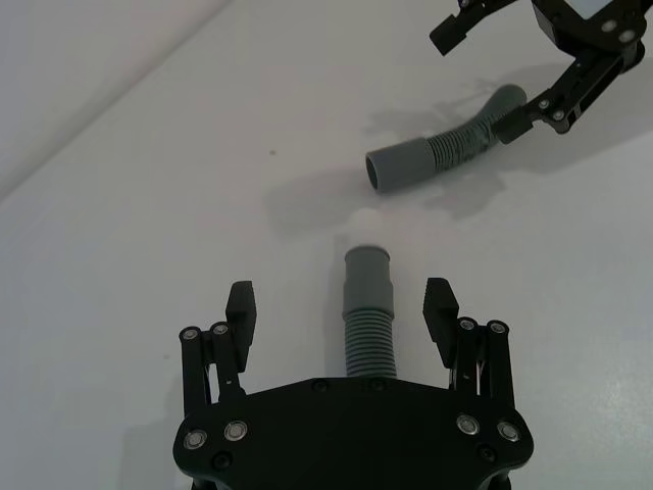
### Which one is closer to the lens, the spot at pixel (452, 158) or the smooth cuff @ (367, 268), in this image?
The smooth cuff @ (367, 268).

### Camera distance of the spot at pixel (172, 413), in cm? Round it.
About 17 cm.

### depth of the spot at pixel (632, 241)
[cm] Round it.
About 24 cm.

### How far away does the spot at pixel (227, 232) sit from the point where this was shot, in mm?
About 221 mm.

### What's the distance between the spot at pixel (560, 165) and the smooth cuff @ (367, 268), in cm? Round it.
About 19 cm.

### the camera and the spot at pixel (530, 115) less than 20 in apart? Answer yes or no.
Yes.

